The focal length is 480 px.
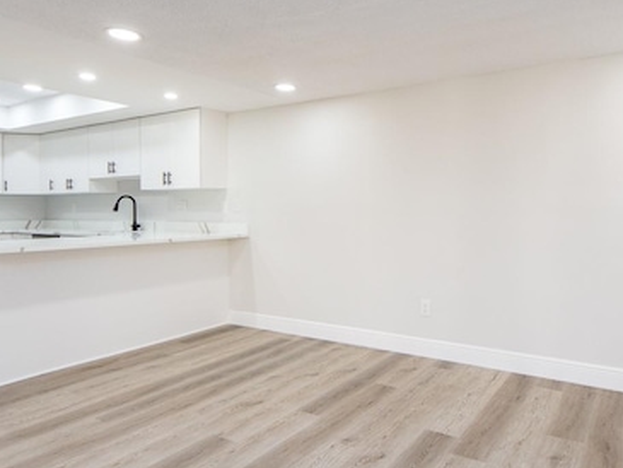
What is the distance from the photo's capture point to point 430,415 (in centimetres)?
280

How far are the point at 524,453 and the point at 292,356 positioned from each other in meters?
2.07

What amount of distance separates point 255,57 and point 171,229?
3014 mm

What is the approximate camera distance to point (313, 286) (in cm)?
452

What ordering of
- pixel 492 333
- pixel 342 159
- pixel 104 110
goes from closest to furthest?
pixel 492 333 → pixel 342 159 → pixel 104 110

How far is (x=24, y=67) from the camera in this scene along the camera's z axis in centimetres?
366

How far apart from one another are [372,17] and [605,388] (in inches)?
107

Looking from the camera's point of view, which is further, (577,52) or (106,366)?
(106,366)

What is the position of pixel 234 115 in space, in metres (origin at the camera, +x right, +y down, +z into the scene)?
(-0.76, -1.26, 5.09)

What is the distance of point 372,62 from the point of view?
3.16 meters

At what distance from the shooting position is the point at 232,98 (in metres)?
4.44

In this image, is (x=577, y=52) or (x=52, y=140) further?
(x=52, y=140)

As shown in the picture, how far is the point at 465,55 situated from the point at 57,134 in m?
5.52

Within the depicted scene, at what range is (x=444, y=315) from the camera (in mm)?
3707

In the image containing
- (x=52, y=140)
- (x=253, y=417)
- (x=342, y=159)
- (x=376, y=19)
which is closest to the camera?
(x=376, y=19)

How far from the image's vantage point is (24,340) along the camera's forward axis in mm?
3789

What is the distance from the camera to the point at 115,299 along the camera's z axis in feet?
14.1

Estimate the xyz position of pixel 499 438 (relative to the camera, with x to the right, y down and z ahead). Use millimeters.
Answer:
(982, 1037, 2491)

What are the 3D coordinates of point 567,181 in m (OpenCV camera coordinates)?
(1.74, -0.35, 3.02)

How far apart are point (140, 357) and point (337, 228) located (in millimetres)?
1861

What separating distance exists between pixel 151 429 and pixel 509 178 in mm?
2693

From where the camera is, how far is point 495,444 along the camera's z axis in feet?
7.96

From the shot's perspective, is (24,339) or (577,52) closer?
(577,52)
